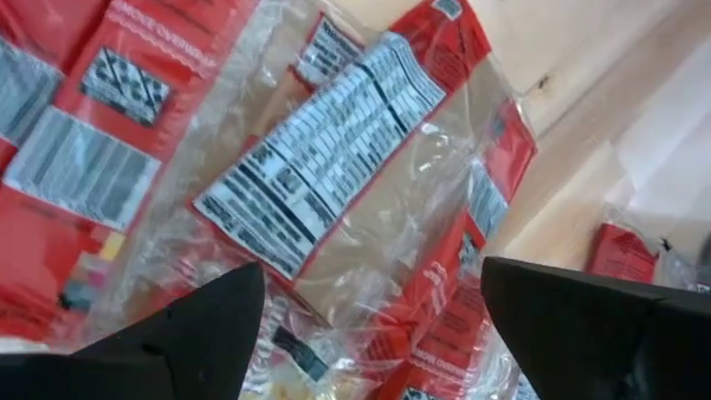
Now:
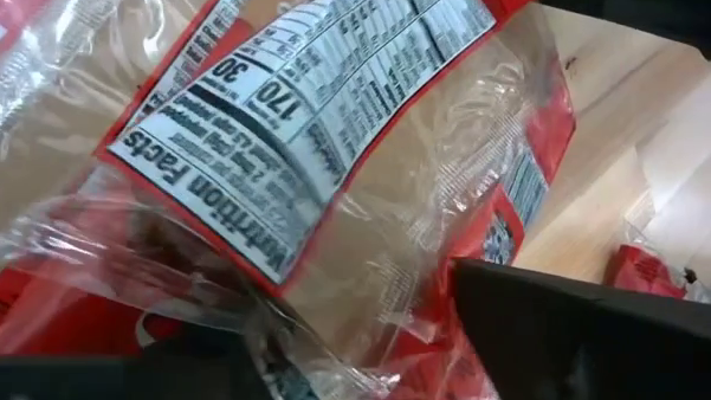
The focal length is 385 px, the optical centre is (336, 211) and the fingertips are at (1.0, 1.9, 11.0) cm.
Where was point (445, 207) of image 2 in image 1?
[417, 232]
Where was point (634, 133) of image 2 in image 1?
[607, 130]
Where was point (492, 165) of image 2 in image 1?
[456, 196]
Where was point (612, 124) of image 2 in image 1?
[584, 126]
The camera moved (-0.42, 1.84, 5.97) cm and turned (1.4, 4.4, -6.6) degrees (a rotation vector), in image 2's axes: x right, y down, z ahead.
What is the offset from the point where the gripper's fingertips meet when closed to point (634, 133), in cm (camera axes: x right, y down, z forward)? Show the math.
In image 1: (607, 130)
Lens distortion: small
With the camera's turn undone = (607, 130) rotated by (-1.4, -4.4, 6.6) degrees = (571, 172)
Disparity in x = 571 − 634 = -63 px
Pixels from centre = 571 − 336 = 235 px
Depth = (focal length × move right − pixels from centre × move ahead) / disparity = (385 × (-0.42) − 235 × 5.97) / (-63) = (-161.7 − 1402.95) / (-63) = -1564.65 / (-63) = 24.8 cm
Right of the camera ≈ 19.5 cm
Down from the camera ≈ -5.1 cm
From the fingertips = (right, down, depth) − fingertips = (19.5, -5.1, 24.8) − (1.0, 1.9, 11.0) = (18.5, -7.0, 13.8) cm
Would closing now pinch that exact spot? no
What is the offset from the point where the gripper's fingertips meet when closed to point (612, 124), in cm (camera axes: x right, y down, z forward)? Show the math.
In image 1: (584, 126)
Lens distortion: small
With the camera's turn undone = (584, 126) rotated by (-1.4, -4.4, 6.6) degrees = (550, 165)
Disparity in x = 550 − 612 = -62 px
Pixels from centre = 550 − 336 = 214 px
Depth = (focal length × move right − pixels from centre × move ahead) / disparity = (385 × (-0.42) − 214 × 5.97) / (-62) = (-161.7 − 1277.58) / (-62) = -1439.28 / (-62) = 23.2 cm
Right of the camera ≈ 16.8 cm
Down from the camera ≈ -5.3 cm
From the fingertips = (right, down, depth) − fingertips = (16.8, -5.3, 23.2) − (1.0, 1.9, 11.0) = (15.8, -7.2, 12.2) cm
Would closing now pinch that exact spot? no
